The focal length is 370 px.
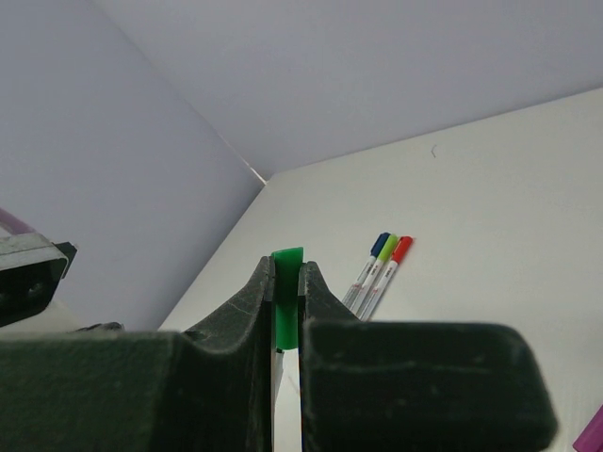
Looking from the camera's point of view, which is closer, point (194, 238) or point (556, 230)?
point (556, 230)

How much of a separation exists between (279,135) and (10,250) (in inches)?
27.01

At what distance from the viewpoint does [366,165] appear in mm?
696

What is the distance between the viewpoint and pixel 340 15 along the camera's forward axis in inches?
21.33

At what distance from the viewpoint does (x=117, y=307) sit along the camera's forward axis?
29.69 inches

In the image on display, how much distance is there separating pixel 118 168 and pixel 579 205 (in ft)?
2.589

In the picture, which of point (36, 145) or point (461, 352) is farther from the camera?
point (36, 145)

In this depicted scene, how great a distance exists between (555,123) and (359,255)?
303 mm

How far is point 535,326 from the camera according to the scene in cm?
31.5

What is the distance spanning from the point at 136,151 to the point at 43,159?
0.170 metres

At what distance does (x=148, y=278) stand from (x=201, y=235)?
0.154m

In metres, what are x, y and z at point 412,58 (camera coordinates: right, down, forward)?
(0.153, -0.243, 0.544)

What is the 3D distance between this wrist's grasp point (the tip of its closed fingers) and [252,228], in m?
0.675

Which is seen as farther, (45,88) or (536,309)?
(45,88)

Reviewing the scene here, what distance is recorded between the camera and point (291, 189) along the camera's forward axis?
0.832 meters

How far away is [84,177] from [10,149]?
0.122m

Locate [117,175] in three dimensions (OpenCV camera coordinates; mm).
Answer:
(-400, -100, 770)

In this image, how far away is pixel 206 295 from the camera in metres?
0.731

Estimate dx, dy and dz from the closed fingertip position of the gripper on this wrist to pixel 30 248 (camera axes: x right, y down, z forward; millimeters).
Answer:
(-140, -4, 39)

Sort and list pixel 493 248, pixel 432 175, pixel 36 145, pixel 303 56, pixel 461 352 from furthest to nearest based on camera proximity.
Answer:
pixel 36 145 > pixel 303 56 > pixel 432 175 > pixel 493 248 > pixel 461 352

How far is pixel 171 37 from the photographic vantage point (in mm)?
740

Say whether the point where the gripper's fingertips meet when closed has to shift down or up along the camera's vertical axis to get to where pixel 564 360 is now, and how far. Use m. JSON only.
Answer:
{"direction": "down", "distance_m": 0.090}

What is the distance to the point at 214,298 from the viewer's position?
70.2 centimetres

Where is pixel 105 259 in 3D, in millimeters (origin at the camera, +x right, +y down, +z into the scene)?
(-412, 73, 745)

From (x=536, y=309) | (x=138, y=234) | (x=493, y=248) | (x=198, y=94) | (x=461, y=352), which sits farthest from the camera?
(x=198, y=94)

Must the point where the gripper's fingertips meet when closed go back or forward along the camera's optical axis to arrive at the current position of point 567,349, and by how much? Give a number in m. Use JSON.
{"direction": "forward", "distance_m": 0.139}

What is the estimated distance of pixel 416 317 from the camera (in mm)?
395
